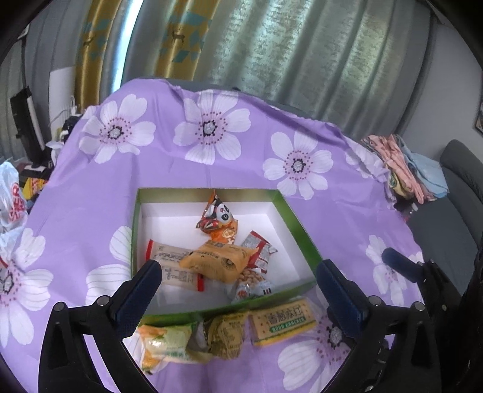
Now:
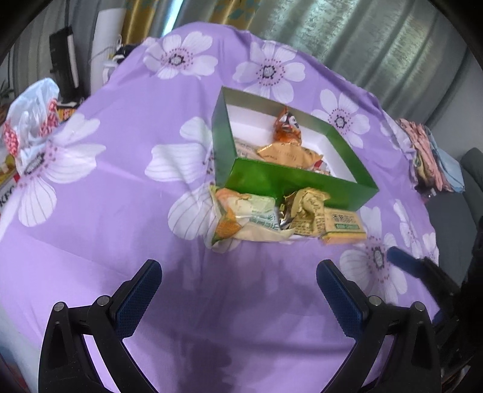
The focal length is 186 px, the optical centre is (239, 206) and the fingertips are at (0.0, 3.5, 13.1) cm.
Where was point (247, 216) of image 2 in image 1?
[162, 355]
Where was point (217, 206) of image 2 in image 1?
[141, 340]
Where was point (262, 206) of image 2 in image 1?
[176, 342]
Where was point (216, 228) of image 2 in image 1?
[142, 359]
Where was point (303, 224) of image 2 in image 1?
[220, 350]
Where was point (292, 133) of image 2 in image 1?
[221, 228]
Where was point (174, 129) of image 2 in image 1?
[105, 243]
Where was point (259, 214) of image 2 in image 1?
[173, 350]
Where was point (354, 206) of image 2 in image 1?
[301, 291]
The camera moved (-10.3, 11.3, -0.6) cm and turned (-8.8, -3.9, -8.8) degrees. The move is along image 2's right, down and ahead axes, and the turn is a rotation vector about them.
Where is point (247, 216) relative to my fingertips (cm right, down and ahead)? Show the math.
In image 1: (162, 355)
Lens distortion: too large to triangulate
Depth by eye ≈ 17.4 cm
Right of the camera = (x − centre x) × depth ÷ focal length = (247 − 239) × 17.4 ÷ 186 = 0.7 cm
Down from the camera = (y − centre y) × depth ÷ focal length = (216 − 206) × 17.4 ÷ 186 = 0.9 cm
Offset = (right, down, depth) − fingertips = (0.7, 0.9, 17.4) − (0.0, 3.5, 13.1) = (0.7, -2.6, 4.3) cm
Would the fingertips close on that exact spot? no
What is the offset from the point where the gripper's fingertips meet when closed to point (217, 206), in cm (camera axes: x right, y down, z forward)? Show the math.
In image 1: (141, 340)
Lens distortion: too large to triangulate
Depth by eye ≈ 19.9 cm
Right of the camera = (x − centre x) × depth ÷ focal length = (217 − 239) × 19.9 ÷ 186 = -2.4 cm
Down from the camera = (y − centre y) × depth ÷ focal length = (206 − 206) × 19.9 ÷ 186 = 0.0 cm
Offset = (right, down, depth) − fingertips = (-2.4, 0.0, 19.9) − (0.0, 3.5, 13.1) = (-2.4, -3.5, 6.8) cm
Would the fingertips close on that exact spot? no
